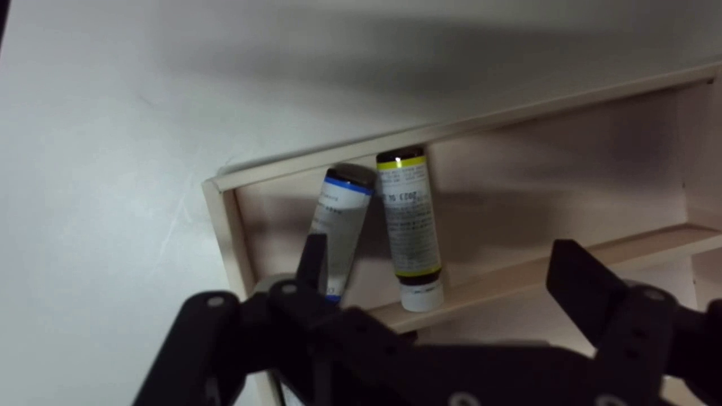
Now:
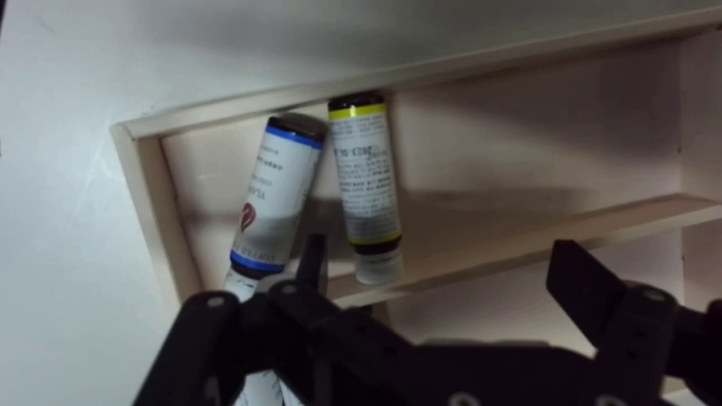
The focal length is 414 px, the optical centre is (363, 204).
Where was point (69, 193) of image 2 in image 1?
[155, 237]
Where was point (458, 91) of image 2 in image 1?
[485, 140]
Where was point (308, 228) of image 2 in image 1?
[361, 263]
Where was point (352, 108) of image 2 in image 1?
[398, 160]
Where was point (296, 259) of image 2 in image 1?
[348, 290]
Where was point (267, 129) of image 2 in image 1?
[326, 180]
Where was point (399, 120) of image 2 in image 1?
[437, 167]
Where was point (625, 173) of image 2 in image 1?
[635, 207]
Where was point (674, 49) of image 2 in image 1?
[672, 98]
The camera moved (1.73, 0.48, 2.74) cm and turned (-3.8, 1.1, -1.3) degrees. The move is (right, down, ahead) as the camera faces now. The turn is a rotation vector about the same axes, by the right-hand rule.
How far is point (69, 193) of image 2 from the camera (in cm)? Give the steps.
Match in image 1: (155, 237)
Lens distortion: small
With the camera's turn undone = (155, 237) rotated by (3.8, -1.1, 1.3) degrees = (145, 205)
Disparity in x = 145 − 69 = 76 px
Pixels from centre = 145 − 363 = -218 px
Depth = (focal length × move right − pixels from centre × move ahead) ÷ disparity = (414 × 1.73 − (-218) × 2.74) ÷ 76 = (716.22 − (-597.32)) ÷ 76 = 1313.54 ÷ 76 = 17.3 cm
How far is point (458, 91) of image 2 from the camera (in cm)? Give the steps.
Match in image 1: (485, 140)
Lens distortion: small
With the camera's turn undone = (485, 140) rotated by (3.8, -1.1, 1.3) degrees = (480, 115)
Disparity in y = 115 − 91 = 24 px
Pixels from centre = 115 − 204 = -89 px
Depth = (focal length × move down − pixels from centre × move ahead) ÷ disparity = (414 × 0.48 − (-89) × 2.74) ÷ 24 = (198.72 − (-243.86)) ÷ 24 = 442.58 ÷ 24 = 18.4 cm
